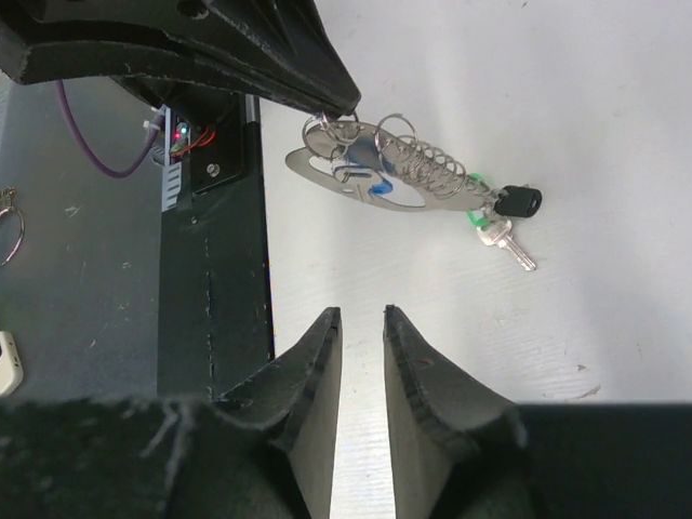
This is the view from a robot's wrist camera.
### What's the 3D distance the spot at [570, 243] to the spot at [420, 433]?
a. 0.534 m b. 0.169 m c. 0.301 m
c

### Estimate the true distance between the spot at [131, 109] and the spot at [316, 55].
a. 0.498 m b. 0.256 m
a

### So how far away from us is the spot at [316, 55] in this picture?
a. 0.193 m b. 0.042 m c. 0.070 m d. 0.116 m
a

### Guess how far the spot at [570, 243] is from the lens.
a. 0.750 m b. 0.490 m c. 1.148 m d. 0.320 m
d

